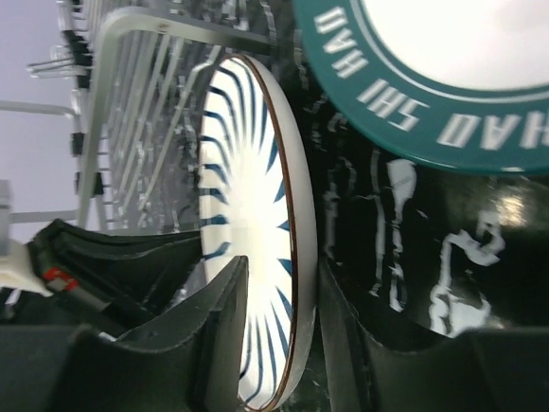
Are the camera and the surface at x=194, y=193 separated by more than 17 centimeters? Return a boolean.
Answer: true
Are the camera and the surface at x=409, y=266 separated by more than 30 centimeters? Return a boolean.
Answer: false
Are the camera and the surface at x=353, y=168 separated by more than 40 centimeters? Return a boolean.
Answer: false
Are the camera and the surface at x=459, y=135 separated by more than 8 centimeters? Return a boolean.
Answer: true
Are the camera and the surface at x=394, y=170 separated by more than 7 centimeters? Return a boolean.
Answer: true
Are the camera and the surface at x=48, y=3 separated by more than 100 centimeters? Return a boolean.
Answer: false
